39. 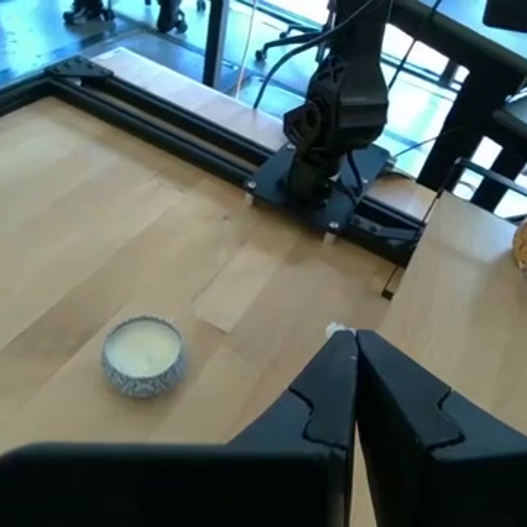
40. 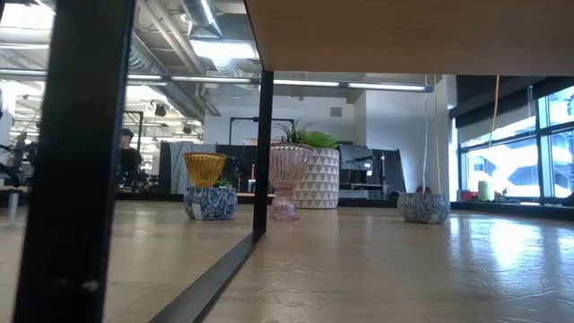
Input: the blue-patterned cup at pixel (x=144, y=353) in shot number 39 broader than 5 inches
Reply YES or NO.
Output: NO
